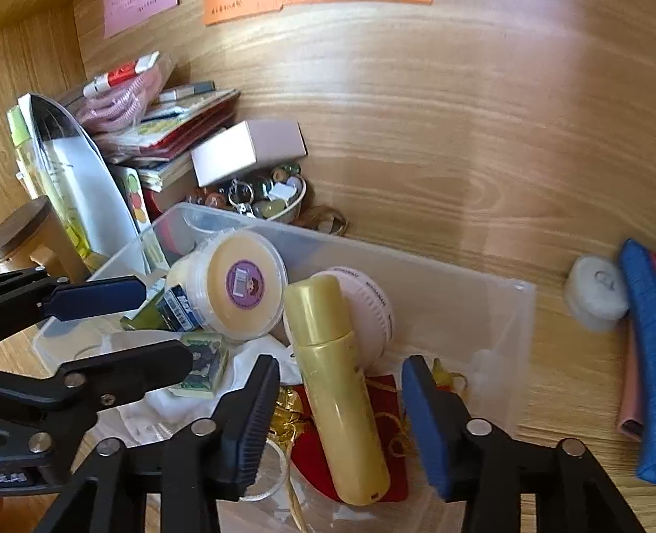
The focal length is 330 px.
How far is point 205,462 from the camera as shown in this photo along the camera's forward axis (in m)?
0.064

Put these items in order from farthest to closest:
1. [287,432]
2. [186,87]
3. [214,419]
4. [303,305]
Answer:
[186,87] → [287,432] → [303,305] → [214,419]

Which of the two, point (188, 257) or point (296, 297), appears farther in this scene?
point (188, 257)

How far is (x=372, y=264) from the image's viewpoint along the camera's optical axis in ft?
0.601

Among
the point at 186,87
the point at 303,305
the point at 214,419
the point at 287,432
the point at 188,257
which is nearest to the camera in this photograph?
the point at 214,419

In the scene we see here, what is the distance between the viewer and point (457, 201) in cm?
26.1

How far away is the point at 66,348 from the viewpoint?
0.747 feet

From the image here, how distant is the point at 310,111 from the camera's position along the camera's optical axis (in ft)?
0.875

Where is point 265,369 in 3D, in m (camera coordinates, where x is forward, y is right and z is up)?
(0.105, -0.021, -0.034)

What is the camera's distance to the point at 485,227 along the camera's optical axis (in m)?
0.262

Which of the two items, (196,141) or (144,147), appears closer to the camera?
(144,147)

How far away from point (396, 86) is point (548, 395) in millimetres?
248

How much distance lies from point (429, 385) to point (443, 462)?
31mm

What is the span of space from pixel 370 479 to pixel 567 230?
0.811 feet

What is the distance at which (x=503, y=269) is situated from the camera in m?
0.264

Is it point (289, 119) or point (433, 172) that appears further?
point (289, 119)

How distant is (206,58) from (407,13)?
198mm

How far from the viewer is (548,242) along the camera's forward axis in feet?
0.787

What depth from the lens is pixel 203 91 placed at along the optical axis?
27.3cm

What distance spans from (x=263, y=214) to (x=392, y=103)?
136 mm

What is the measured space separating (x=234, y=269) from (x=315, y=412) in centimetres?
9.7

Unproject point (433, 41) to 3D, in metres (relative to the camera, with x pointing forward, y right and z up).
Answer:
(0.188, 0.073, 0.164)

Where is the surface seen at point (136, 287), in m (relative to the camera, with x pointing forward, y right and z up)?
(0.155, -0.103, -0.010)
